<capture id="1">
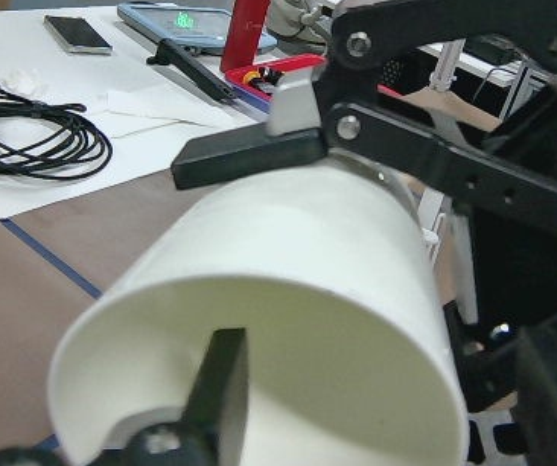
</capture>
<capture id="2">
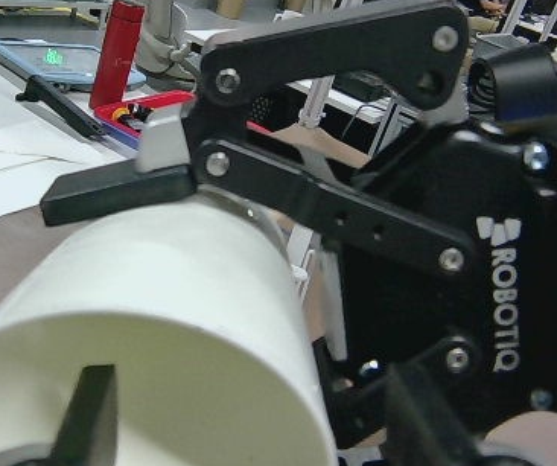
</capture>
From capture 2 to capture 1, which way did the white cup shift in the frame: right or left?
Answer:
right
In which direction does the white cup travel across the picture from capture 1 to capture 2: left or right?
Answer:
left
